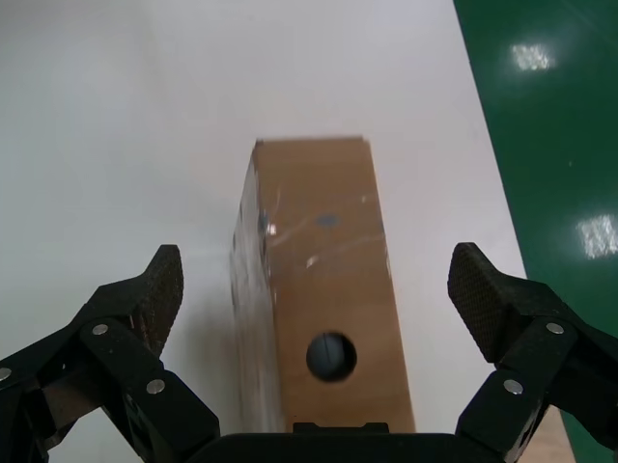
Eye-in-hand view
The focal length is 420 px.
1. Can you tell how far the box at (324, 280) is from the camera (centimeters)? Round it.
17
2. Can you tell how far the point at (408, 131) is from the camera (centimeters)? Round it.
47
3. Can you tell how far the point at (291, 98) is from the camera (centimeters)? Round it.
46
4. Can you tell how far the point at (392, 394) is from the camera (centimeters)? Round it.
17
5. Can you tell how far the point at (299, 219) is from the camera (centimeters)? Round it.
18
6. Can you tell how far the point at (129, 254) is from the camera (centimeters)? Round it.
39
